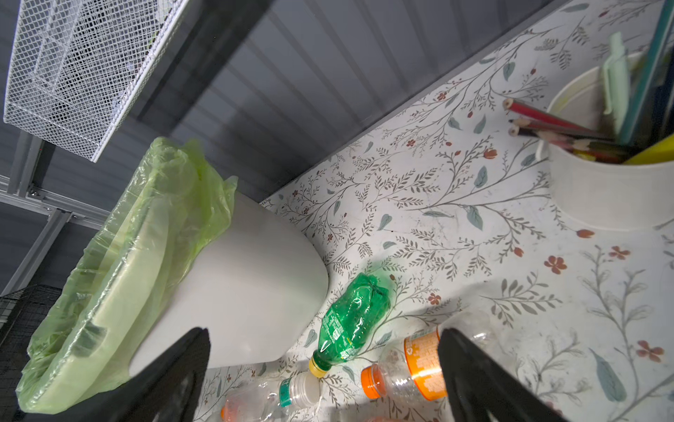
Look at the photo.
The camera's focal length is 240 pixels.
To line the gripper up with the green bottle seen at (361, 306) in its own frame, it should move 5.2 cm to the right and 16.8 cm down.
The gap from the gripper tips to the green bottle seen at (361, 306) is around 24.1 cm.
